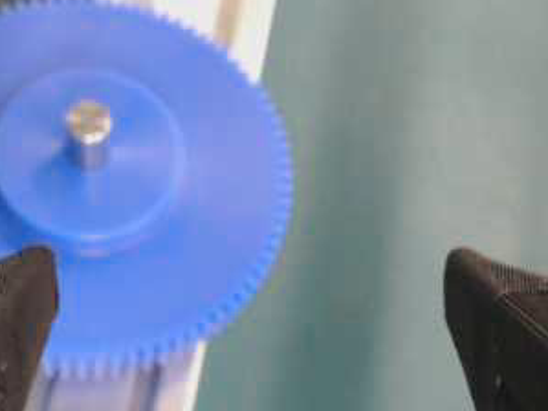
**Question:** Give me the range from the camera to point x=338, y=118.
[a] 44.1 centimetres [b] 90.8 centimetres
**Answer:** a

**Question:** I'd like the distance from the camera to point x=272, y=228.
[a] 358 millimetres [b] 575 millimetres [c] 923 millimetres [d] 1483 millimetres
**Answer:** a

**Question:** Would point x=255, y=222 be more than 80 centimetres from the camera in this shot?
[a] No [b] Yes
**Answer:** a

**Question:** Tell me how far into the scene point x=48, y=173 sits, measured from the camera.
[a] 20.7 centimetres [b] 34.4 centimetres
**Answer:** b

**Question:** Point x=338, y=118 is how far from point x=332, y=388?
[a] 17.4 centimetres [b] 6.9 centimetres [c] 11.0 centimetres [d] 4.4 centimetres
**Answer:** c

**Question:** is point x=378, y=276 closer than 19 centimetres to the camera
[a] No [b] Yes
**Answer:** a

